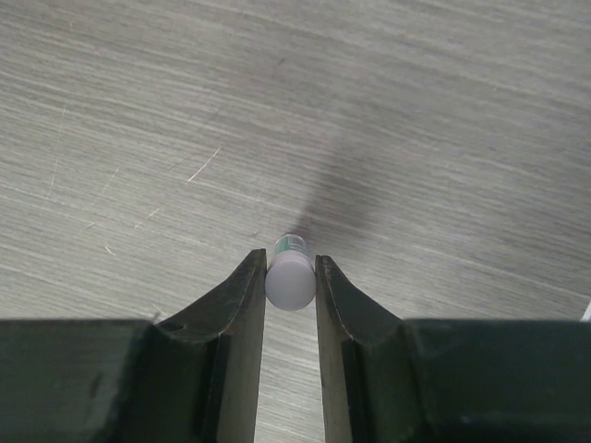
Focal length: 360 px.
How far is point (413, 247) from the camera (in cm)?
20.9
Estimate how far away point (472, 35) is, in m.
0.191
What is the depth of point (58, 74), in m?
0.210
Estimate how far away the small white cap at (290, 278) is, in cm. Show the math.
Physical size ≈ 2.3 cm
Opposite edges: (290, 251), (290, 310)
Apparent size = 310 − 251 = 59 px
Depth = focal length × physical size ÷ apparent size = 360 × 2.3 ÷ 59 = 14.0 cm
